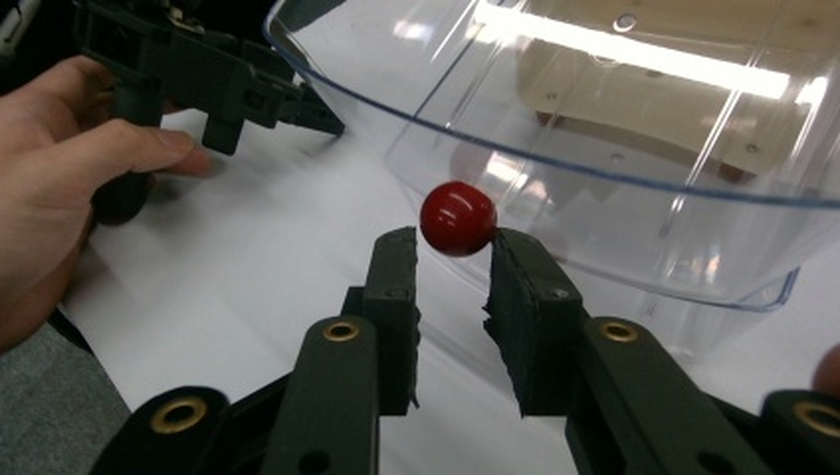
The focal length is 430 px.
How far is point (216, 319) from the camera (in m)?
0.196
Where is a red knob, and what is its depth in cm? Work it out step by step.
Position in the image: (456, 216)
Edge pixels: (420, 218), (496, 218)
Span in pixels = 496 - 420 = 76 px
Real span ≈ 1.9 cm
Depth = focal length · real span / span in pixels = 430 · 1.9 / 76 = 10.8 cm
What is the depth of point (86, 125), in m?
0.221
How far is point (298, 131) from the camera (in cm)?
28.1
